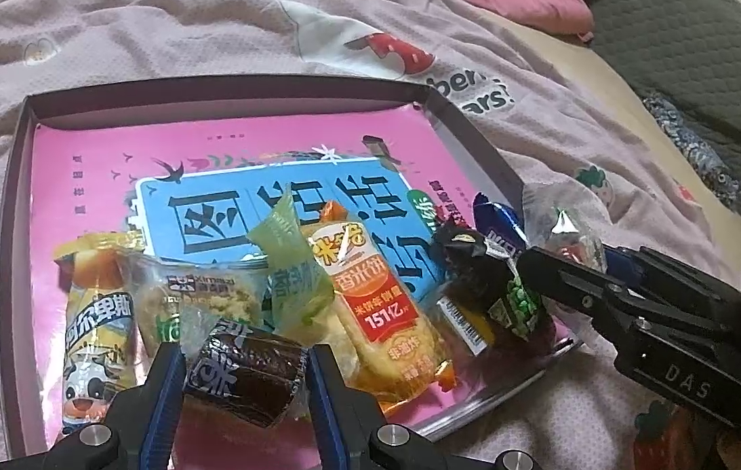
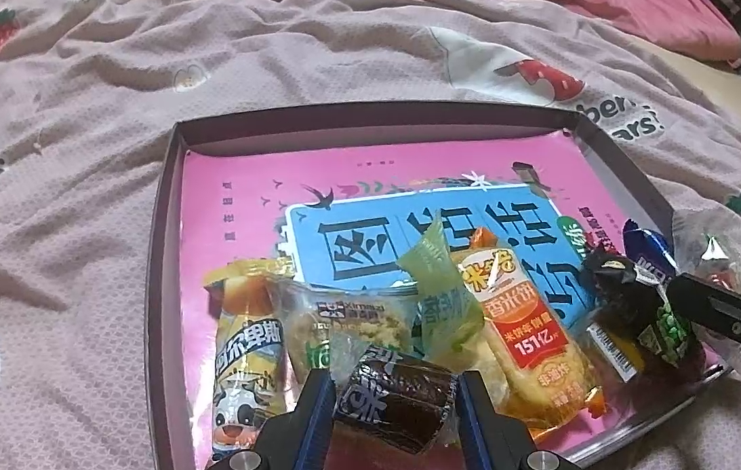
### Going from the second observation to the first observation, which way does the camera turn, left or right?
right

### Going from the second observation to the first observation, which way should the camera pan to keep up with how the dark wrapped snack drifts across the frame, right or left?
left

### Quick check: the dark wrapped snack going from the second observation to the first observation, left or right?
left

